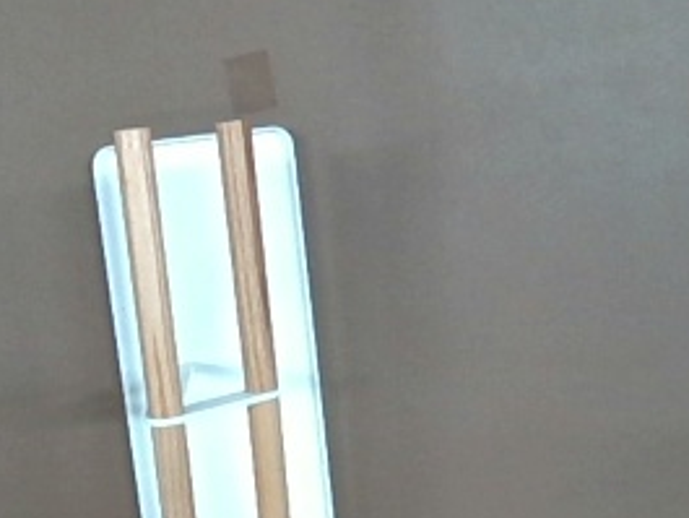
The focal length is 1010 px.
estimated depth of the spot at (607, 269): 22.1 inches
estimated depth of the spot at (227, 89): 21.0 inches
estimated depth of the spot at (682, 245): 22.2 inches
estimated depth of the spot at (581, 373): 22.1 inches
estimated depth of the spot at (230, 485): 21.0 inches
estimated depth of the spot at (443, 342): 21.8 inches
